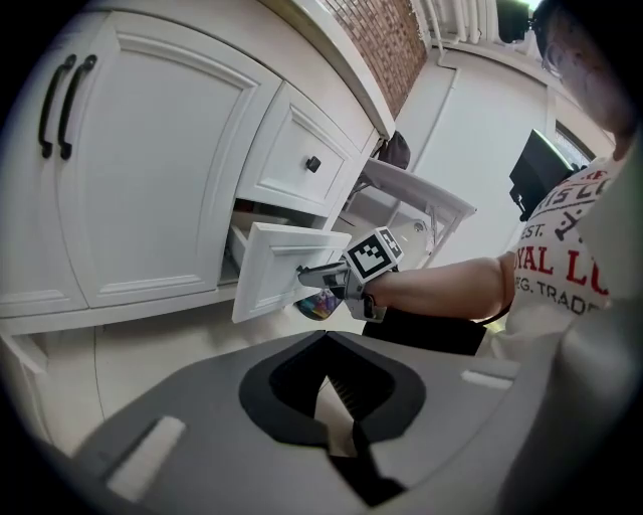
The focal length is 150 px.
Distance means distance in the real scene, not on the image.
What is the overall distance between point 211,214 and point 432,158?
153.7cm

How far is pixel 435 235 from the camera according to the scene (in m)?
0.705

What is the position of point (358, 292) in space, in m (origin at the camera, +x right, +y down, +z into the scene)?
(0.057, 0.061, 0.247)

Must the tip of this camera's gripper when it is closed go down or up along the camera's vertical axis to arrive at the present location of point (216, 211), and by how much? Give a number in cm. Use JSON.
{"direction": "up", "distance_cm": 13.3}

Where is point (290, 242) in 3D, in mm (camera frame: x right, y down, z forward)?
(-59, -23, 267)

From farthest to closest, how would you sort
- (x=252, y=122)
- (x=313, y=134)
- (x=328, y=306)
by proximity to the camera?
(x=328, y=306), (x=313, y=134), (x=252, y=122)

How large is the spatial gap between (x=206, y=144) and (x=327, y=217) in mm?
371

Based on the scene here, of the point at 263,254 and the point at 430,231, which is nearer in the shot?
the point at 263,254

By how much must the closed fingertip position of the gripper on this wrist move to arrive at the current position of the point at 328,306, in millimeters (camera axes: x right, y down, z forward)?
(11, 183, 578)

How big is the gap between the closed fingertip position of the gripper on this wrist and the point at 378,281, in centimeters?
15.6

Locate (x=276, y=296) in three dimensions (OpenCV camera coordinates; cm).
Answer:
(-11.1, 9.6, 34.3)

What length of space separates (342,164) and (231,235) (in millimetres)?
339

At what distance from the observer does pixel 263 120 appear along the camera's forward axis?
7.61 inches

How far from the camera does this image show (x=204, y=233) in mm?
237

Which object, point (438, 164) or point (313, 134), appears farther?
point (438, 164)

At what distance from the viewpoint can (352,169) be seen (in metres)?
0.422

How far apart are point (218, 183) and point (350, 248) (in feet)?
0.809

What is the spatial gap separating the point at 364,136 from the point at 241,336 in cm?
75.1

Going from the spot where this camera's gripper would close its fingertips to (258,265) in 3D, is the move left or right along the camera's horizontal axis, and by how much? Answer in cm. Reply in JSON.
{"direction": "left", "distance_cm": 11.5}

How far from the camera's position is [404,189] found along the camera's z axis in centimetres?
73.0

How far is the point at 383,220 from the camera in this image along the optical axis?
1.293 metres

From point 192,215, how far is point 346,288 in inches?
11.60

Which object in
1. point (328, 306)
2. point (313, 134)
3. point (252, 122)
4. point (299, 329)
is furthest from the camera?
point (328, 306)

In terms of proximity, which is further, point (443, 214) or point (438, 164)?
point (438, 164)

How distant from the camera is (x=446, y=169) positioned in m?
0.938

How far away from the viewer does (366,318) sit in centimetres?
27.2

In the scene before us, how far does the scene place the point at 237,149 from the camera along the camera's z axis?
0.198m
